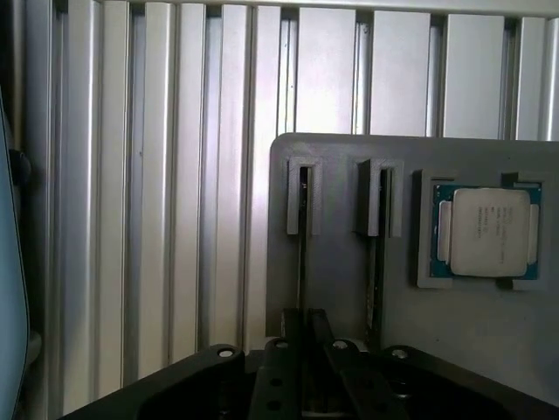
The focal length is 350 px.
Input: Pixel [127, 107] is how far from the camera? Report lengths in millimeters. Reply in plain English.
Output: The camera is separated from pixel [127, 107] by 184 millimetres.
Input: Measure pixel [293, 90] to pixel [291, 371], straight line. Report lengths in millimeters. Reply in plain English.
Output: In the real scene, pixel [293, 90] and pixel [291, 371] are separated by 143 millimetres, point to point.
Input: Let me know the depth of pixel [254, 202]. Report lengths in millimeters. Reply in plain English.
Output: Pixel [254, 202] appears at a camera distance of 184 millimetres.
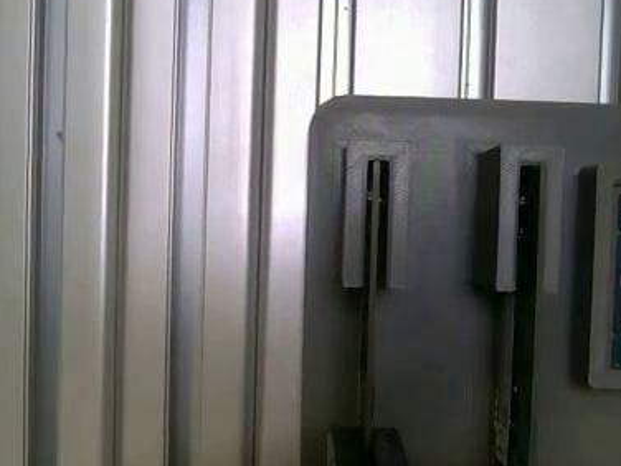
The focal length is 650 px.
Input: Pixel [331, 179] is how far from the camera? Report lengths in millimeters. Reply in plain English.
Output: The camera is separated from pixel [331, 179] by 175 millimetres.
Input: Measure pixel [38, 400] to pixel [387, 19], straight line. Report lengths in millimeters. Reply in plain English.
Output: In the real scene, pixel [38, 400] and pixel [387, 19] are separated by 147 millimetres, point to point.
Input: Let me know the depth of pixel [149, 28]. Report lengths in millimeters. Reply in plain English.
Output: Pixel [149, 28] appears at a camera distance of 185 millimetres.
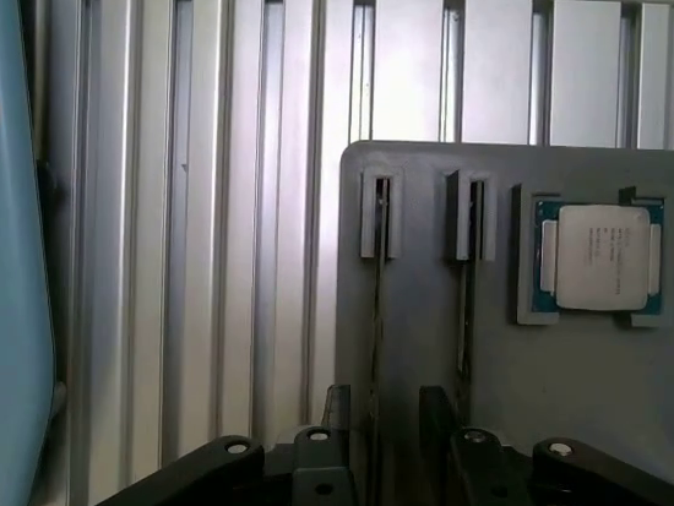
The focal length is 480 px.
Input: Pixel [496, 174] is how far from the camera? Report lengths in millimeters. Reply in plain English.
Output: The camera is separated from pixel [496, 174] by 204 millimetres.
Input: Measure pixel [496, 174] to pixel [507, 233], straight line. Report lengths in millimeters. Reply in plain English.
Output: In the real scene, pixel [496, 174] and pixel [507, 233] are separated by 26 millimetres, point to point.
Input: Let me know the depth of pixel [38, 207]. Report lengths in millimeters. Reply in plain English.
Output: Pixel [38, 207] appears at a camera distance of 185 millimetres.
